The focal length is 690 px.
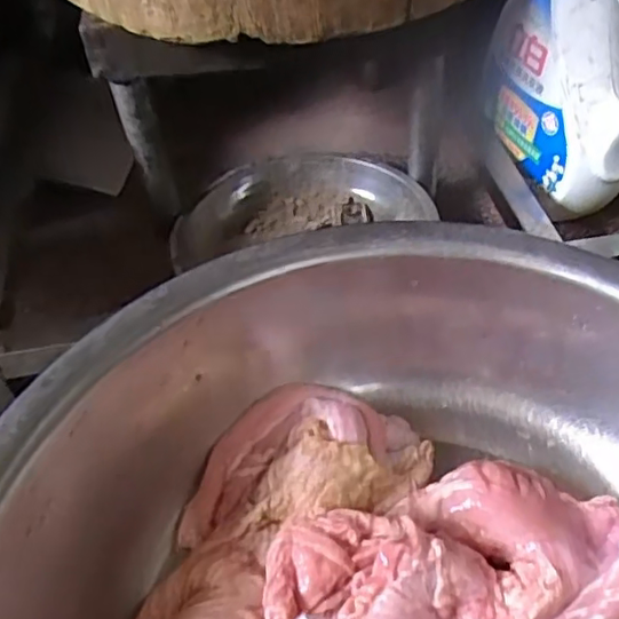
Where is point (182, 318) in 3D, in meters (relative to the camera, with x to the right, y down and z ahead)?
(-0.071, 0.005, 0.410)

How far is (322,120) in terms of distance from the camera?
73.2cm

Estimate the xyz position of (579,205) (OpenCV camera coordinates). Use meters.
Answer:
(0.231, -0.089, 0.562)

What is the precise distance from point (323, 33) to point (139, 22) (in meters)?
0.116

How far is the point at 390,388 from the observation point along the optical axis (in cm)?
47.0

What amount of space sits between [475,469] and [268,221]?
316 millimetres

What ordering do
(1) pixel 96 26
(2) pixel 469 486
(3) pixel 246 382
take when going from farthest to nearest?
(3) pixel 246 382, (1) pixel 96 26, (2) pixel 469 486

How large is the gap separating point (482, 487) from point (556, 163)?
11.28 inches

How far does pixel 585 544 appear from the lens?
0.396m

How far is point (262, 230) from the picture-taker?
62.1 centimetres

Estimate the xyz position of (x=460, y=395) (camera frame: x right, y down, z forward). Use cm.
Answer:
(10.5, 5.9, 46.6)

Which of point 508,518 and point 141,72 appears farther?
point 141,72

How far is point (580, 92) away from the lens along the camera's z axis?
505 millimetres

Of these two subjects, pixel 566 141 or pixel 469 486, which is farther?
pixel 566 141

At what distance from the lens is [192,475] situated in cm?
45.2

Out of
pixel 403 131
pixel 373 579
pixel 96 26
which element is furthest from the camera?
pixel 403 131

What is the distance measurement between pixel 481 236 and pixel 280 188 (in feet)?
0.845

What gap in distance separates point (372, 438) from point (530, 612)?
5.38 inches

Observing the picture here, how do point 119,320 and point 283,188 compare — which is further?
point 283,188

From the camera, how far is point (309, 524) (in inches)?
14.91

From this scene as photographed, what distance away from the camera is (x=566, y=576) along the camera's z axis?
36.8 centimetres

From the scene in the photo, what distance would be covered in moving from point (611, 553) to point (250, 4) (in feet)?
1.273

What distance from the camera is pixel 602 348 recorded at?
0.412m
